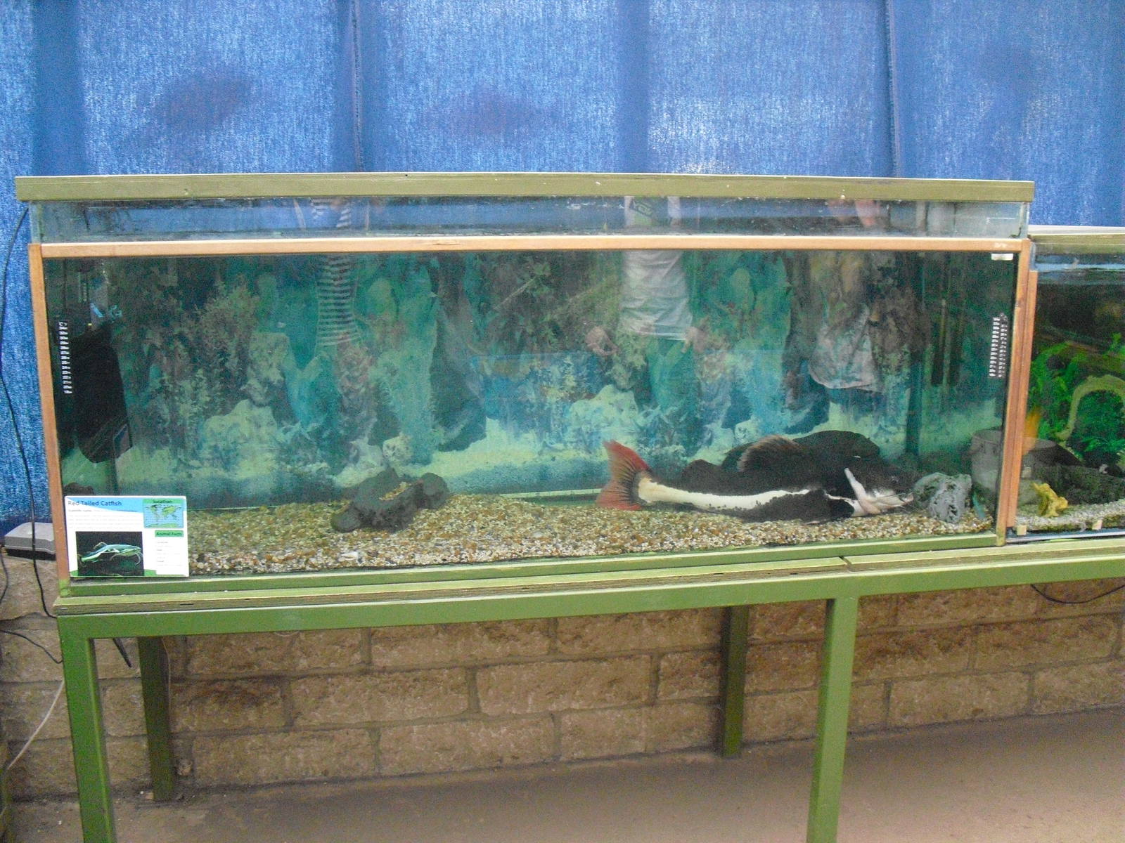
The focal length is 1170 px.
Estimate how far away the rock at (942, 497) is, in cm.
246.9
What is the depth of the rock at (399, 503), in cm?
240.9
